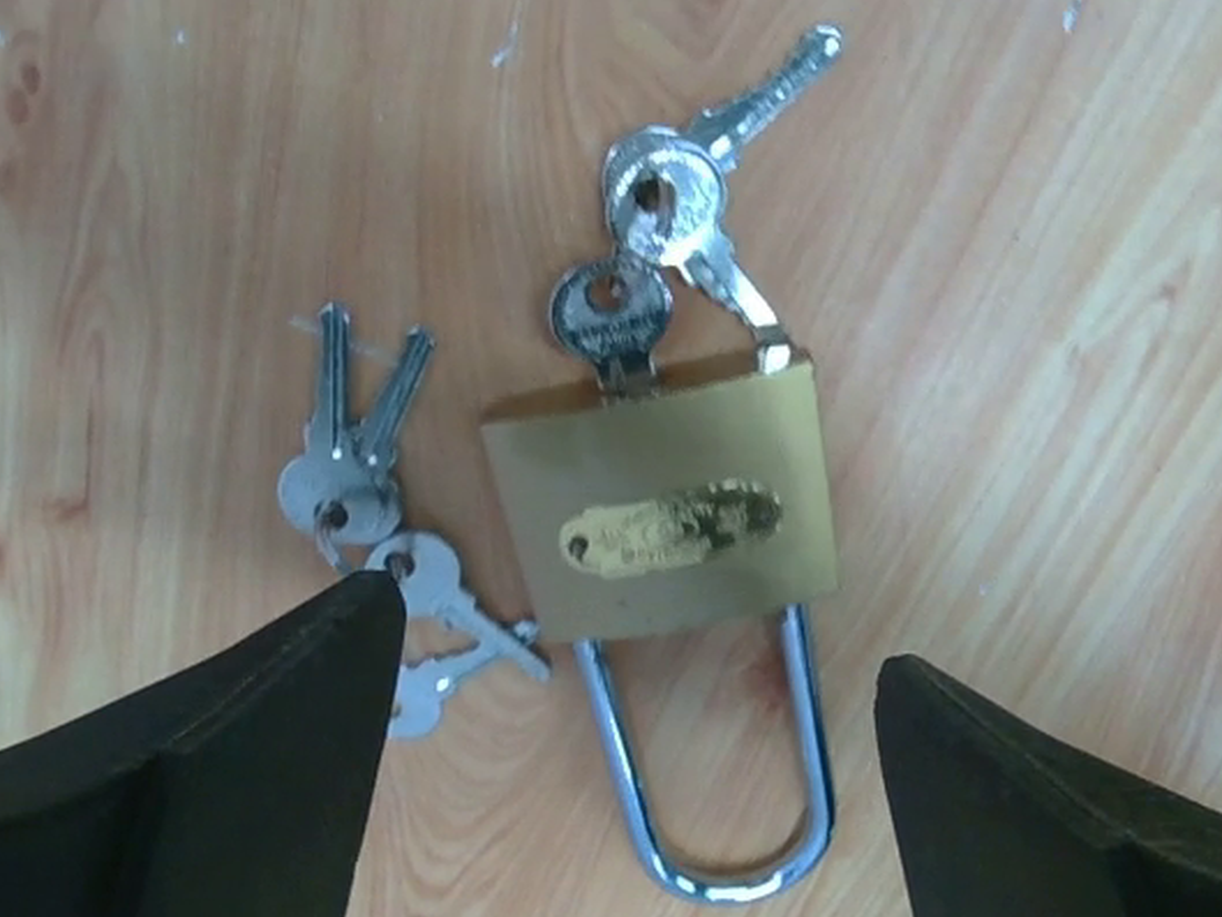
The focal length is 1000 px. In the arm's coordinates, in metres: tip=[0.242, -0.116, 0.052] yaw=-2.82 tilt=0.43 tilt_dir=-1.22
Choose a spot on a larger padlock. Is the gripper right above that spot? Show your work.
Larger padlock: pixel (668, 511)
Spot straight below the gripper: (628, 566)
Offset right in the picture ≈ 0.007 m
Offset up in the picture ≈ 0.010 m
Picture right, in the arm's axes = (cos(yaw), sin(yaw)) = (cos(-2.82), sin(-2.82)) = (-0.949, -0.316)
Picture up, in the arm's axes = (-sin(yaw), cos(yaw)) = (0.316, -0.949)
Move = offset right × picture right + offset up × picture up = 0.007 × (-0.949, -0.316) + 0.010 × (0.316, -0.949) = (-0.003, -0.012) m
Goal = tip + move = (0.242, -0.116) + (-0.003, -0.012) = (0.239, -0.128) m
Length of the move = √((-0.003)² + (-0.012)²) = 0.012 m
Lined up (within 0.02 m)? 0.012 < 0.02, so yes
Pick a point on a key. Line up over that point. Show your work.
Key: pixel (423, 562)
Spot straight below the gripper: (628, 566)
Offset right in the picture ≈ -0.040 m
Offset up in the picture ≈ -0.006 m
Picture right, in the arm's axes = (cos(yaw), sin(yaw)) = (cos(-2.82), sin(-2.82)) = (-0.949, -0.316)
Picture up, in the arm's axes = (-sin(yaw), cos(yaw)) = (0.316, -0.949)
Move = offset right × picture right + offset up × picture up = -0.040 × (-0.949, -0.316) + (-0.006) × (0.316, -0.949) = (0.036, 0.018) m
Goal = tip + move = (0.242, -0.116) + (0.036, 0.018) = (0.278, -0.098) m
Length of the move = √(0.036² + 0.018²) = 0.040 m
Lined up before the move (within 0.02 m)? 0.040 ≥ 0.02, so no
